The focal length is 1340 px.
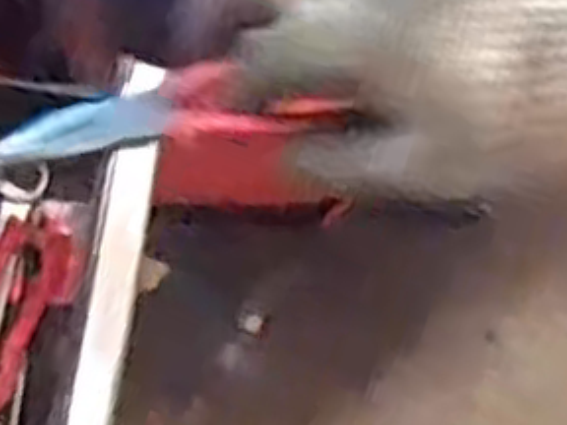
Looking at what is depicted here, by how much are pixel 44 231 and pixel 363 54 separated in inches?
14.57

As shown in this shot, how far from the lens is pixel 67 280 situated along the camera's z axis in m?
0.809

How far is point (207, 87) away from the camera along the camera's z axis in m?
0.525

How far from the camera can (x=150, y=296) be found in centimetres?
162.3

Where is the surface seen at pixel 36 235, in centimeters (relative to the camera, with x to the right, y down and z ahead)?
(-14.9, 1.4, 80.3)

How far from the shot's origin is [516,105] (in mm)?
472

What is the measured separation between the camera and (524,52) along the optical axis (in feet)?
1.536

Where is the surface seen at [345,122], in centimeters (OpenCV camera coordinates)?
(2.3, -3.4, 50.5)

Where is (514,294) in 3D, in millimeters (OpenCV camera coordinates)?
(285, 100, 1682)

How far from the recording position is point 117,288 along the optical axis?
2.404 feet

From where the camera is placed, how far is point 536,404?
162.0cm

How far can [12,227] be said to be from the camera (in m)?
0.798

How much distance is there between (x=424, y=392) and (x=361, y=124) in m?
1.164

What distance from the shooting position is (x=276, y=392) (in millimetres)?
1656
